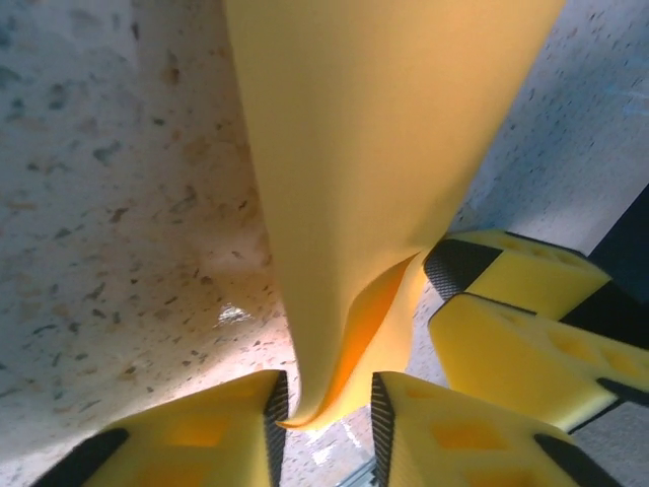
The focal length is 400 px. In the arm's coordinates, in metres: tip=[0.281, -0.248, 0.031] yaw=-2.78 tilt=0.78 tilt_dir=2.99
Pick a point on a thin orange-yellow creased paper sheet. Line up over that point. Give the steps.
Thin orange-yellow creased paper sheet: at (377, 100)
Spot straight below the gripper: (297, 351)
Error right in the image ~ 0.027 m
Error up in the image ~ 0.056 m
Image right, in the arm's axes = (cos(yaw), sin(yaw)) = (cos(-2.78), sin(-2.78)) = (-0.935, -0.354)
Image up, in the arm's axes = (-sin(yaw), cos(yaw)) = (0.354, -0.935)
Move = error right * image right + error up * image up = 0.027 * (-0.935, -0.354) + 0.056 * (0.354, -0.935) = (-0.005, -0.062) m
Target = tip + move = (0.281, -0.248) + (-0.005, -0.062) = (0.276, -0.310) m
Length of the move = sqrt((-0.005)**2 + (-0.062)**2) = 0.062 m
Lined up to begin with (within 0.02 m)? 0.062 >= 0.02, so no
